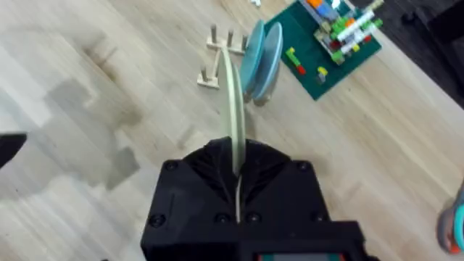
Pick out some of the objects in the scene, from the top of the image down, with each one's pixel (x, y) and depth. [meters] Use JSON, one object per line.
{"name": "green building baseplate", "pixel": [299, 27], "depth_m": 0.471}
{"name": "blue plate", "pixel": [250, 63], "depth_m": 0.367}
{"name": "blue plate", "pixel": [267, 72], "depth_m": 0.357}

